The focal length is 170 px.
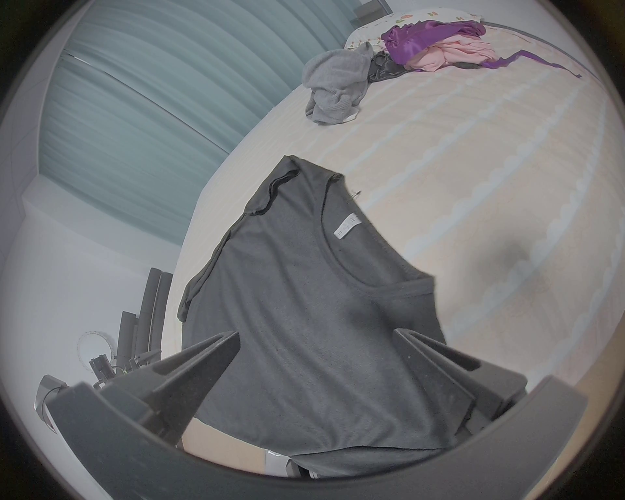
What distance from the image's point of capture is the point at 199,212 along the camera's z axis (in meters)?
0.899

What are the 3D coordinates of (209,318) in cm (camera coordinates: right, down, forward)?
(-22.8, 15.1, 32.4)

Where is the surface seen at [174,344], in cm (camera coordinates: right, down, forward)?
(-49.2, 33.6, 45.0)

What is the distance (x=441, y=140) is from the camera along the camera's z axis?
150 mm

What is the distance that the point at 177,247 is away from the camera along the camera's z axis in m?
2.070

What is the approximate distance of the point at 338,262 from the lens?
7.24 inches

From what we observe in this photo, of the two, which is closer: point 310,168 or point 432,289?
point 432,289

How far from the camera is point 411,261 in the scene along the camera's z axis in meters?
0.138

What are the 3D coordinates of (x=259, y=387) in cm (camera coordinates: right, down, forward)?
(-7.0, 18.4, 18.2)

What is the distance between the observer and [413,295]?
0.404ft

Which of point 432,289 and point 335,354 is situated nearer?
point 432,289

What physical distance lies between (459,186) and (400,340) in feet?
0.512

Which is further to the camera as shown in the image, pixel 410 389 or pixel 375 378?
pixel 375 378

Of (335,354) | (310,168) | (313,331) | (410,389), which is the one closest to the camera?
(410,389)

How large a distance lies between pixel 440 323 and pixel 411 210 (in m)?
0.109

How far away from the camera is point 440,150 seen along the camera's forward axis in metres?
0.149

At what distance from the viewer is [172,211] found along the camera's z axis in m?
1.646

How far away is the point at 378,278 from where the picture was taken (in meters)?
0.150

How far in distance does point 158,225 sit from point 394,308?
2.651 m

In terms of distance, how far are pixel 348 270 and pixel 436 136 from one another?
20.3cm

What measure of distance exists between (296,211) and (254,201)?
0.134 m

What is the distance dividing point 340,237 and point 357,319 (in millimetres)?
91

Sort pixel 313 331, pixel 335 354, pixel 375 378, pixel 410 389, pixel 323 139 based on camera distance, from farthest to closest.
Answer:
pixel 323 139
pixel 313 331
pixel 335 354
pixel 375 378
pixel 410 389
